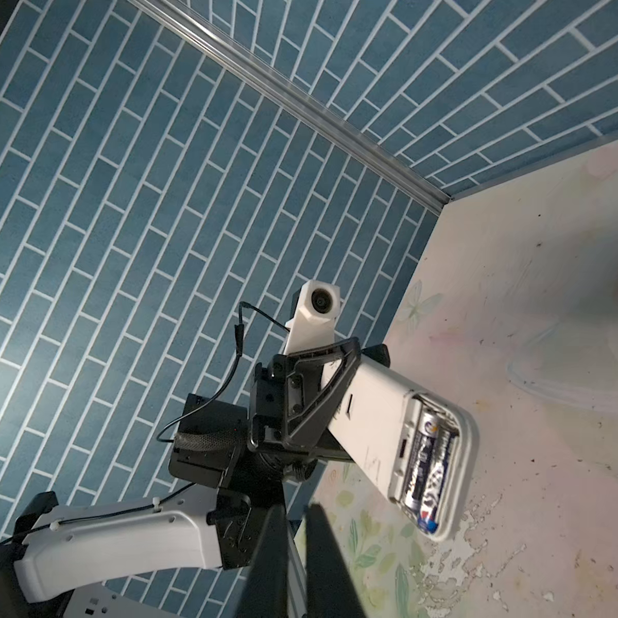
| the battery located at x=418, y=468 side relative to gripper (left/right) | Right. |
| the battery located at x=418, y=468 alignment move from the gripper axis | 0.06 m to the right, 0.04 m down. |
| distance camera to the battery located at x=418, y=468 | 0.15 m. |
